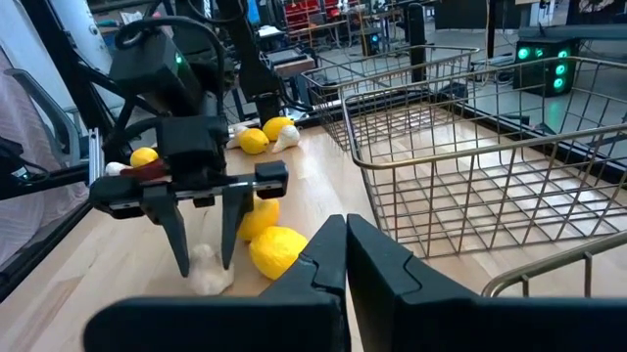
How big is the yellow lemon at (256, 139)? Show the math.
Actual size ~ 5.5 cm
Edges: (240, 145), (266, 137)
Apparent size = sqrt((266 - 240)**2 + (145 - 137)**2) = 27 px
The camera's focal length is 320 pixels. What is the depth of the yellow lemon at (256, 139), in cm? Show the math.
Depth = focal length * actual size / apparent size = 320 * 5.5 / 27 = 65.2 cm
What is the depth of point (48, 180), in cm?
71.1
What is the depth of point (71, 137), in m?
2.081
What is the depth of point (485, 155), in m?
0.450
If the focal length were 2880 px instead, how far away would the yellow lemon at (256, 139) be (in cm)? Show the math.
Depth = focal length * actual size / apparent size = 2880 * 5.5 / 27 = 586.7 cm
